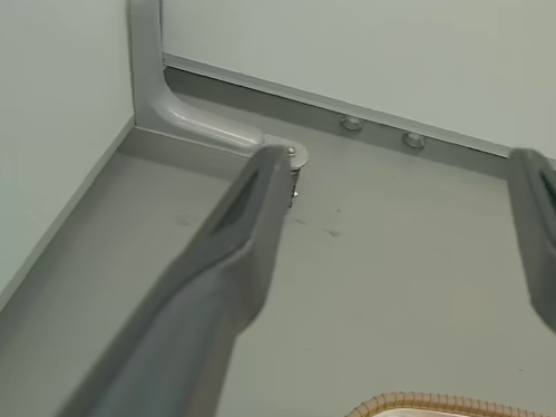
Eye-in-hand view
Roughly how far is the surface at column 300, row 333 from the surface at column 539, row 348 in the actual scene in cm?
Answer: Roughly 29 centimetres.
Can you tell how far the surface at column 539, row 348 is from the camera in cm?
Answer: Roughly 63 centimetres.
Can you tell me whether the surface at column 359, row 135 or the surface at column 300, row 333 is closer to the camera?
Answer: The surface at column 300, row 333.
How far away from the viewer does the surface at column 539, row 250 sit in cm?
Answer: Roughly 8 centimetres.
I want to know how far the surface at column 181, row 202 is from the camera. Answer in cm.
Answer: Roughly 71 centimetres.
